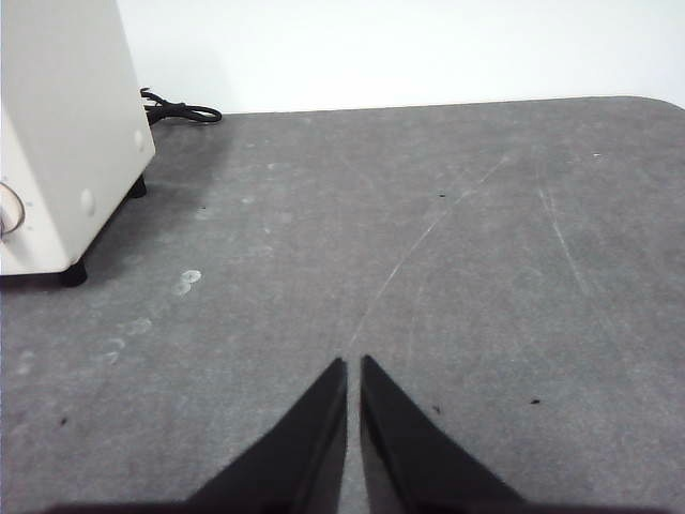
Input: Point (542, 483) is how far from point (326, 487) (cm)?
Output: 17.0
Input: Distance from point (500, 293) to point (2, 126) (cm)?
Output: 31.6
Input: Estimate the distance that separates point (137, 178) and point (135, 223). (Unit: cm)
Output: 4.2
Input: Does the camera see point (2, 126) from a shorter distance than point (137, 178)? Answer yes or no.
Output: yes
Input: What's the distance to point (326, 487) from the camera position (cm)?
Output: 8.8
